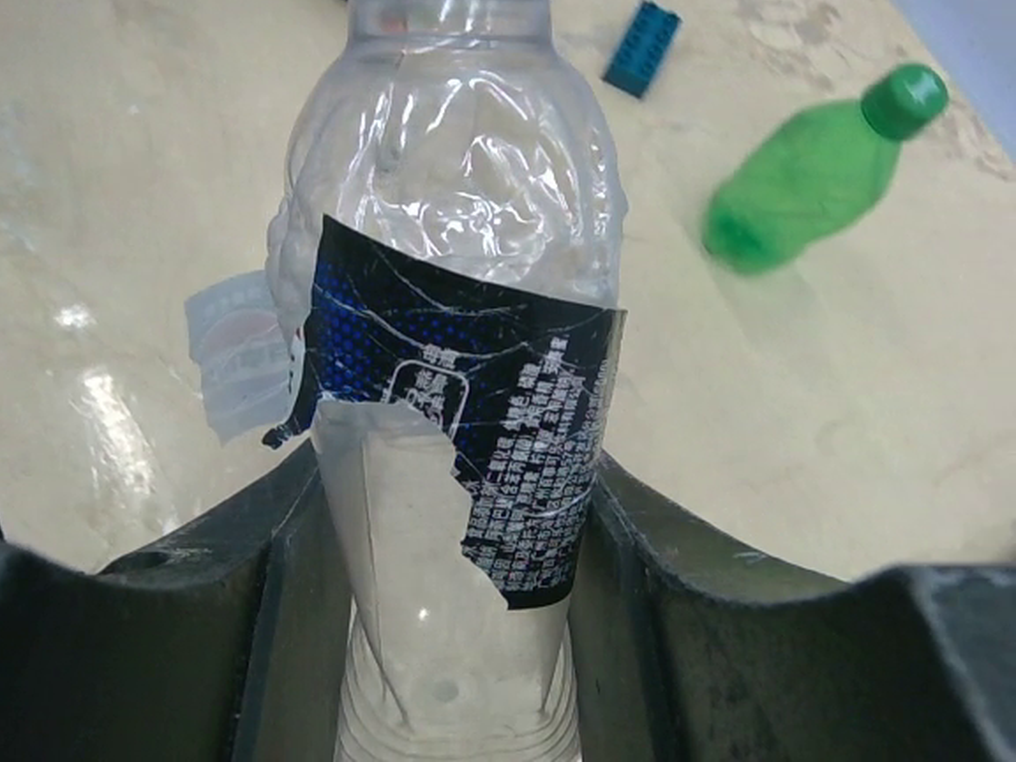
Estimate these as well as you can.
[request] Pick the bigger one in real life: the green cap at (907, 99) or the green bottle.
(A) the green bottle
(B) the green cap
[reply] A
[request] To bring the green cap at (907, 99) to the blue brick at (641, 52), should the robot move it toward the left or the right side of the image?
(A) left
(B) right
[reply] A
[request] For the blue brick at (641, 52) to end up at the green bottle, does it shift right or left?
(A) left
(B) right
[reply] B
[request] Fingers open to 7 cm. Is the blue brick at (641, 52) too wide for them?
(A) Yes
(B) No
[reply] B
[request] I need the image direction: is the blue brick at (641, 52) up or down from the green bottle in this shot?
(A) up
(B) down
[reply] A
[request] To get the green cap at (907, 99) over to the blue brick at (641, 52), would it have to move closer to the camera or farther from the camera?
(A) closer
(B) farther
[reply] B
